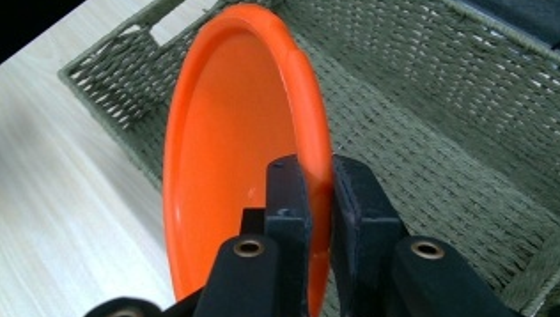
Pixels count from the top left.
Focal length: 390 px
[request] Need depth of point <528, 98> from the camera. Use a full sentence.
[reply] The z-distance from the camera to point <528, 98> is 30.7 centimetres.
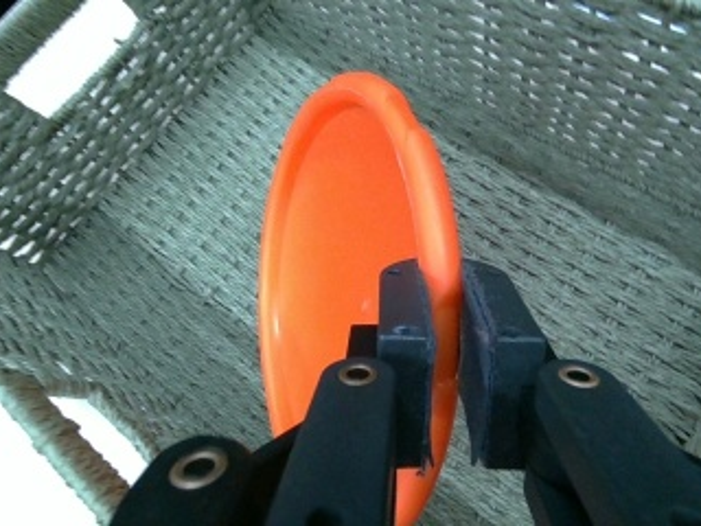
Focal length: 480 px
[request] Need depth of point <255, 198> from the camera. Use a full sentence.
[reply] The z-distance from the camera to point <255, 198> is 31.8 centimetres.
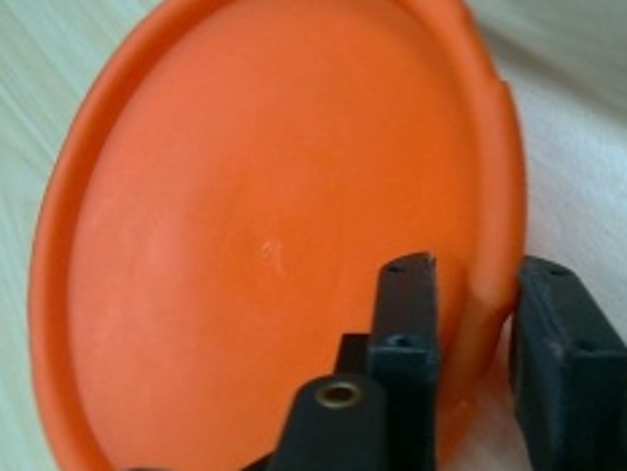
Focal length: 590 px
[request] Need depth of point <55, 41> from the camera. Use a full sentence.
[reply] The z-distance from the camera to point <55, 41> is 27.2 centimetres.
